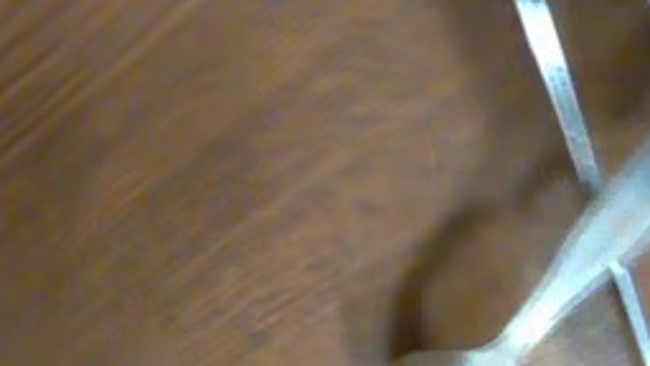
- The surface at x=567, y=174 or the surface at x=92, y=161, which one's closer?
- the surface at x=567, y=174
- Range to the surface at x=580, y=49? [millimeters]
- approximately 154 millimeters
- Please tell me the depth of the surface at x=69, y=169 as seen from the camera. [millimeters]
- approximately 202 millimeters
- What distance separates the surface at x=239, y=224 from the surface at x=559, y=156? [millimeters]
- approximately 74 millimeters
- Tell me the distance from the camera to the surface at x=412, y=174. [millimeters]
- approximately 174 millimeters
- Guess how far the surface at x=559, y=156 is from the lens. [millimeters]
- approximately 162 millimeters
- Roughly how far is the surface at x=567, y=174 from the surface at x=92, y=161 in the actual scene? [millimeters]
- approximately 109 millimeters
